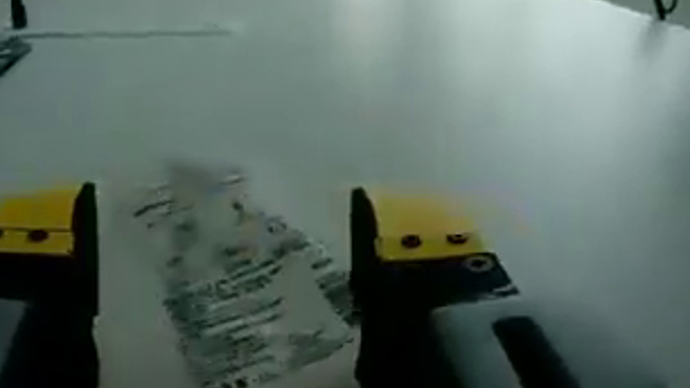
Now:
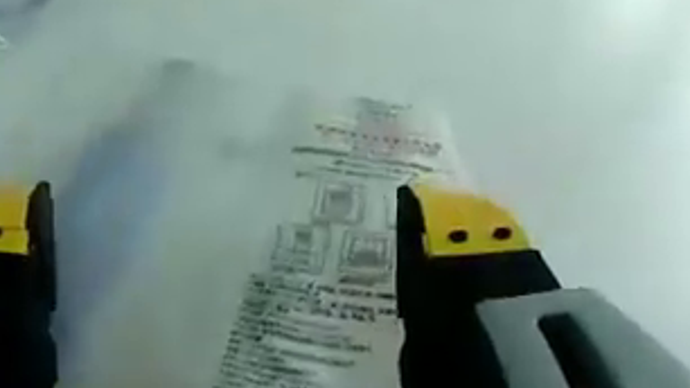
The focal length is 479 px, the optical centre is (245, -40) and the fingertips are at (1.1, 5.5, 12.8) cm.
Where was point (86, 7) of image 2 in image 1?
out of view
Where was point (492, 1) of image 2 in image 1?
[233, 63]
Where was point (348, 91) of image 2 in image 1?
[150, 167]
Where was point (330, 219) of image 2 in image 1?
[190, 242]
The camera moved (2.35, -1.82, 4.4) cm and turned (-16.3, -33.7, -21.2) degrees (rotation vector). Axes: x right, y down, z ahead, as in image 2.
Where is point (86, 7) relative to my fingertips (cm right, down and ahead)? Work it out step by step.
Match in image 1: out of view, so can't triangulate
Depth ~ 22.9 cm
Right of the camera ~ -7.9 cm
Down from the camera ~ 2.3 cm
From the fingertips = (right, down, depth) - fingertips = (-7.9, 2.3, 22.9) - (1.1, 5.5, 12.8) = (-9.0, -3.2, 10.1) cm
Would closing now pinch that exact spot? no
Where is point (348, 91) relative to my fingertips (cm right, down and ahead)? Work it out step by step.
Match in image 1: (150, 167)
Lens distortion: too large to triangulate
Depth ~ 20.1 cm
Right of the camera ~ 4.5 cm
Down from the camera ~ 5.7 cm
From the fingertips = (right, down, depth) - fingertips = (4.5, 5.7, 20.1) - (1.1, 5.5, 12.8) = (3.4, 0.2, 7.3) cm
Would closing now pinch that exact spot? no
